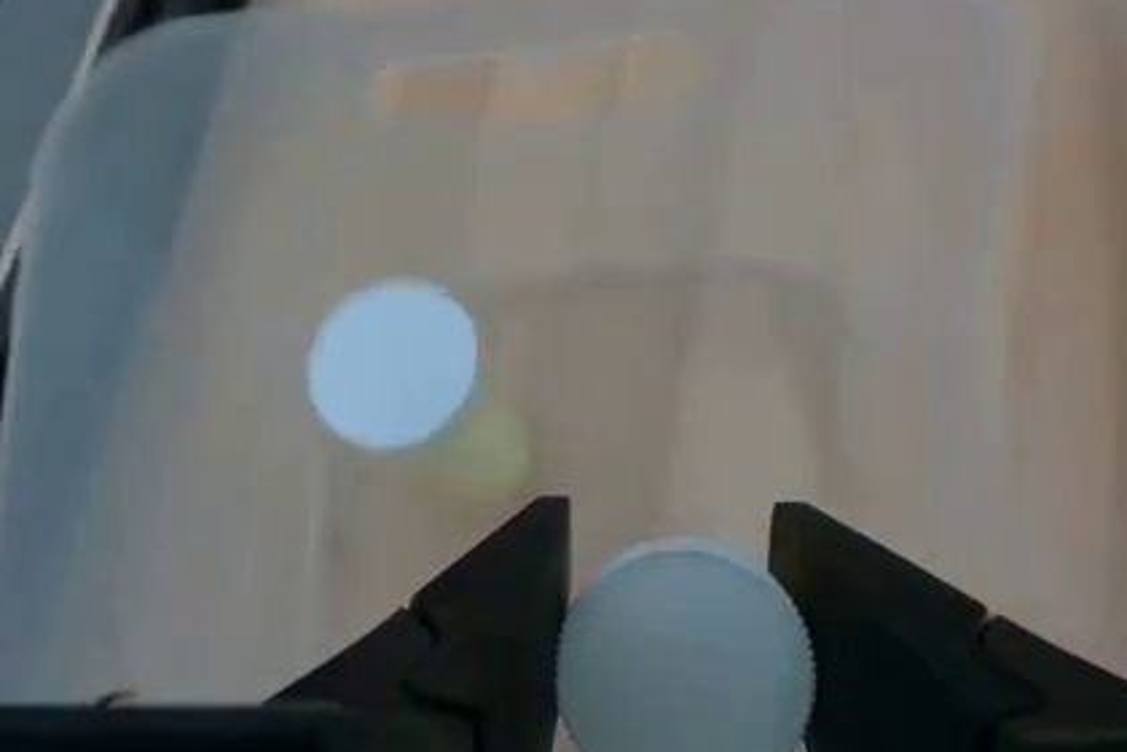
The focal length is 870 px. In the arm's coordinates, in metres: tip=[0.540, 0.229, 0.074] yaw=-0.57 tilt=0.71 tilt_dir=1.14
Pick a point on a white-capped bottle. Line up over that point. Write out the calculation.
White-capped bottle: at (680, 672)
Going straight down, the gripper lands at: (687, 548)
Offset right in the picture: about 0.000 m
Offset up in the picture: about -0.017 m
Picture right, in the arm's axes = (cos(yaw), sin(yaw)) = (cos(-0.57), sin(-0.57)) = (0.842, -0.540)
Picture up, in the arm's axes = (-sin(yaw), cos(yaw)) = (0.540, 0.842)
Move = offset right * picture right + offset up * picture up = 0.000 * (0.842, -0.540) + (-0.017) * (0.540, 0.842) = (-0.009, -0.014) m
Target = tip + move = (0.540, 0.229) + (-0.009, -0.014) = (0.531, 0.215) m
Distance to move = sqrt((-0.009)^2 + (-0.014)^2) = 0.017 m
Lined up before moving (within 0.02 m)? 0.017 < 0.02, so yes
